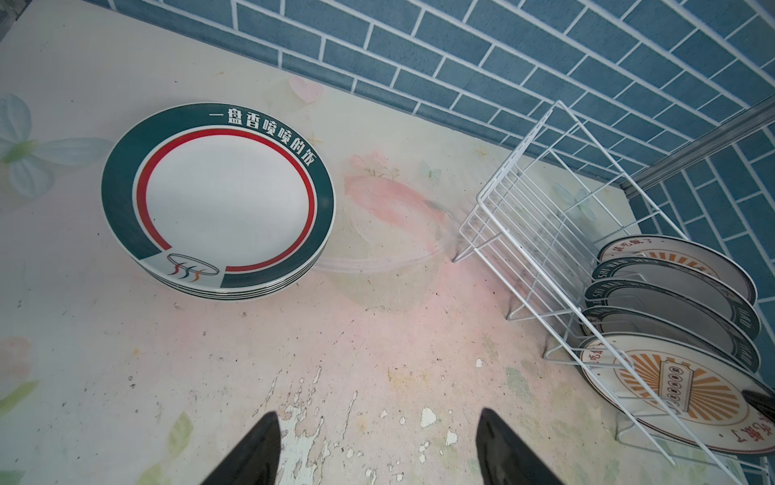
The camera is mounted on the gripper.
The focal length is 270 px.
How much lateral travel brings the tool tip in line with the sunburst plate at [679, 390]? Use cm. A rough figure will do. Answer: right by 37
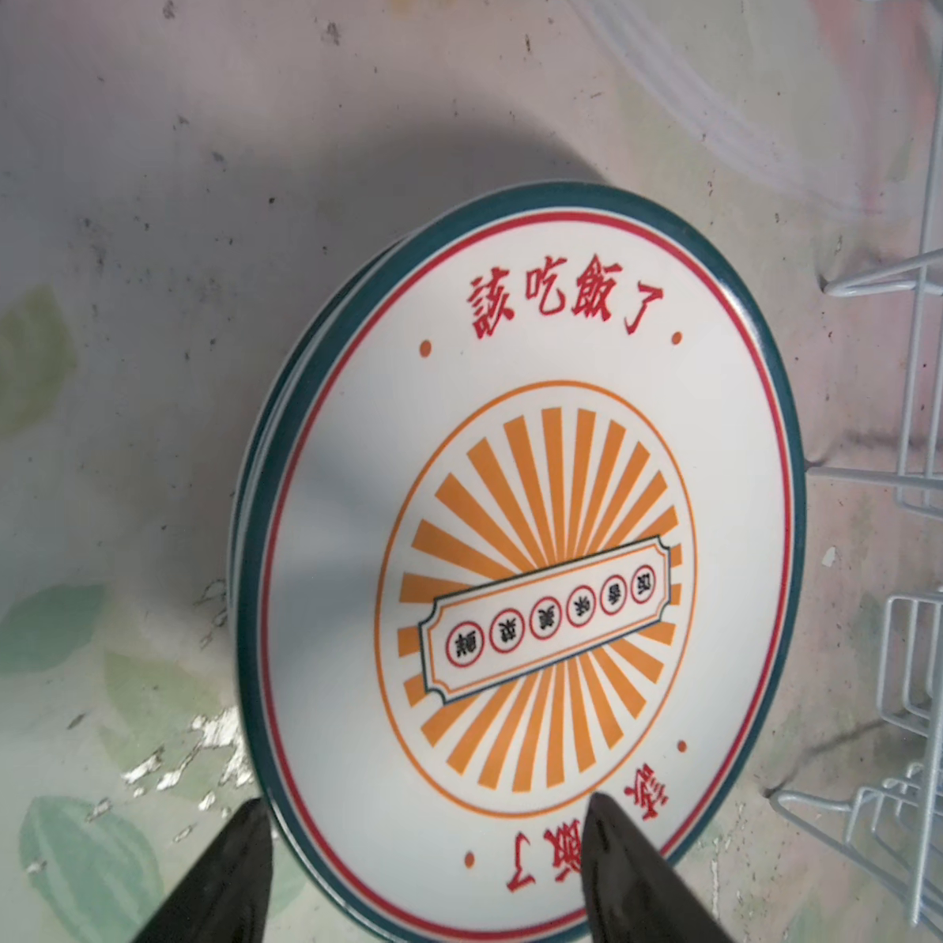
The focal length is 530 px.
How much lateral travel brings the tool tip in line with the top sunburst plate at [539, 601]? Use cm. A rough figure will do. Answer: right by 3
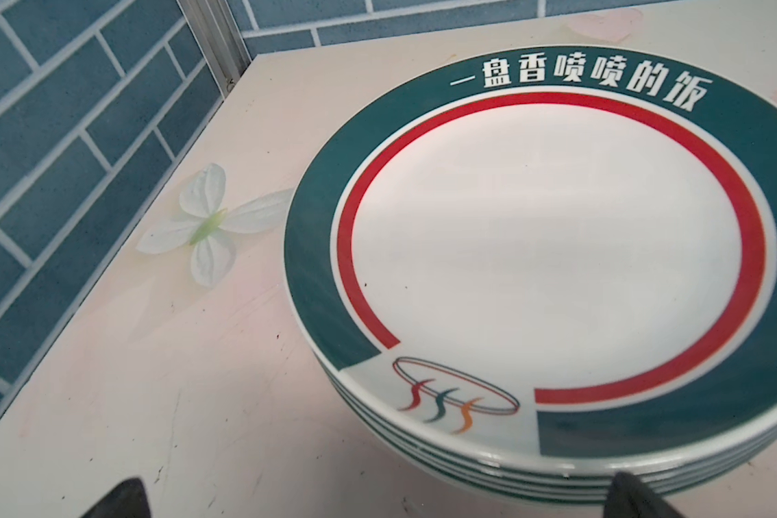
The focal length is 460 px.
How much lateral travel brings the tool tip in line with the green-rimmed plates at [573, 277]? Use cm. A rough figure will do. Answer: right by 8
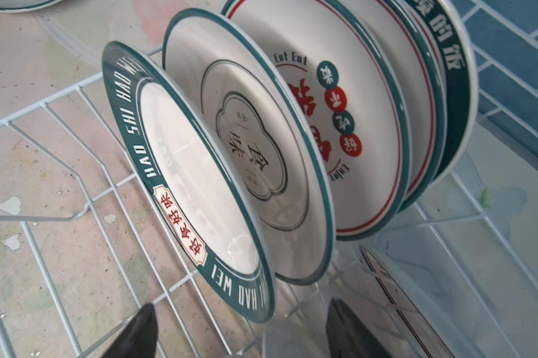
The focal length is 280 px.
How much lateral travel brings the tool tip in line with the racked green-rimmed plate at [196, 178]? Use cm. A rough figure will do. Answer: left by 3
